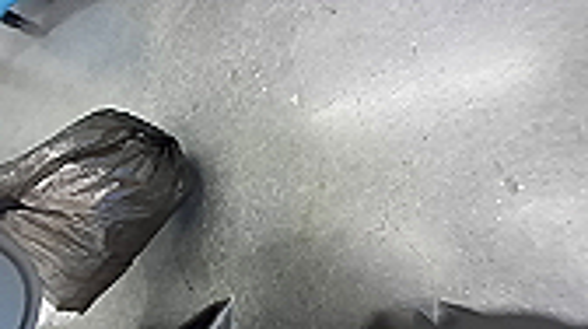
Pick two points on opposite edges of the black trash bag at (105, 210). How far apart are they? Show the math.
Actual span ~ 21.8 cm
Opposite edges: (55, 137), (135, 253)
Span in the image = sqrt((135 - 55)**2 + (253 - 137)**2) = 141 px
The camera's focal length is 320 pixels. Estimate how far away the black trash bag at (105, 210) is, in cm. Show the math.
Depth = focal length * actual span / span in the image = 320 * 21.8 / 141 = 49.5 cm
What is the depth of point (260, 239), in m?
0.573
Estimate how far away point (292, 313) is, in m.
0.518
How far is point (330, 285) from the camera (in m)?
0.494
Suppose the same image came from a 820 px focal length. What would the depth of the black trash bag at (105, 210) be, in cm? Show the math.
Depth = focal length * actual span / span in the image = 820 * 21.8 / 141 = 126.8 cm
